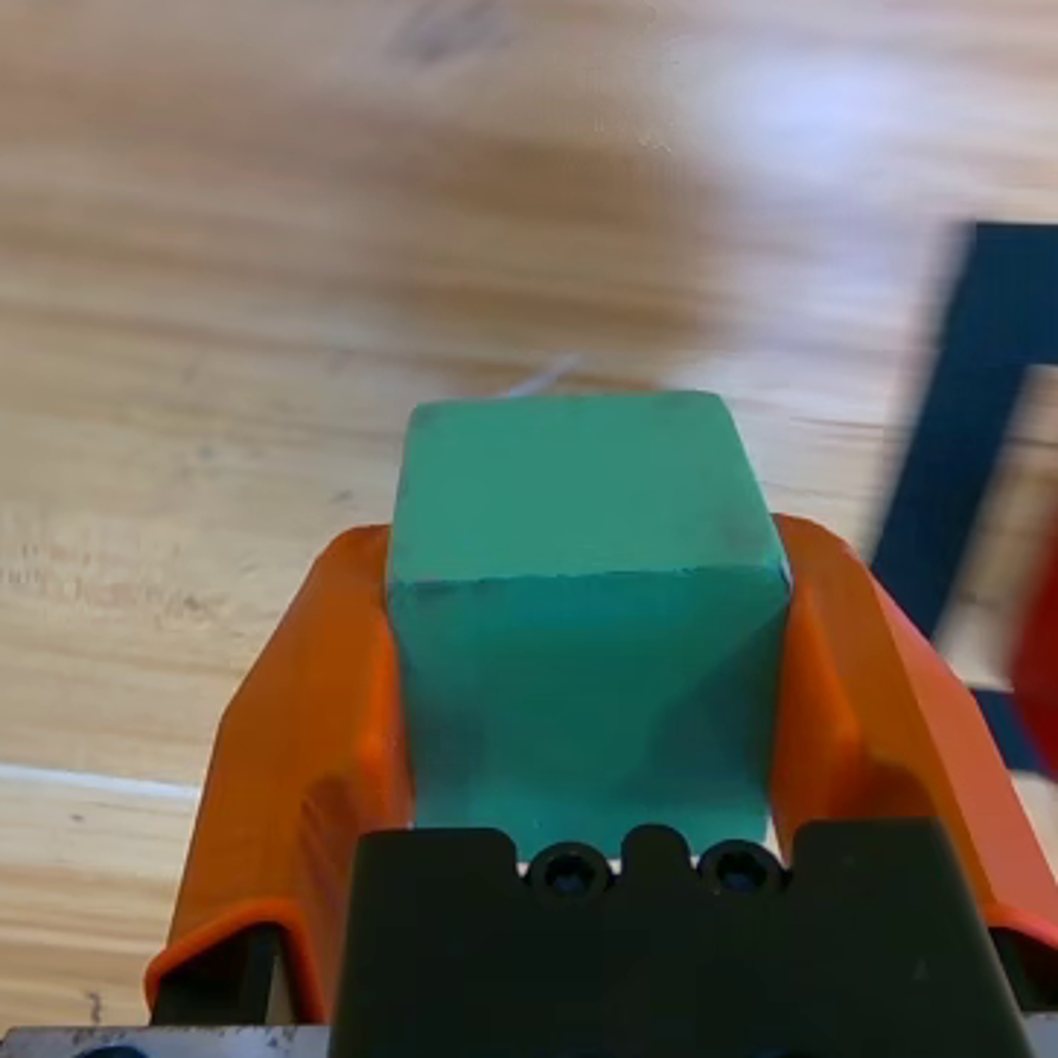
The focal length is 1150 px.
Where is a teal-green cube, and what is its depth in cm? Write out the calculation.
Pixel: (584, 555)
Edges: (395, 631), (782, 618)
Span in the image = √((782 − 395)² + (631 − 618)²) = 387 px
Actual span ≈ 4.0 cm
Distance = focal length × actual span ÷ span in the image = 1150 × 4.0 ÷ 387 = 11.9 cm
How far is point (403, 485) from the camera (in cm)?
13.1
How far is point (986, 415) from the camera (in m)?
0.18
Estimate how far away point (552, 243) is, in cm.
17.2
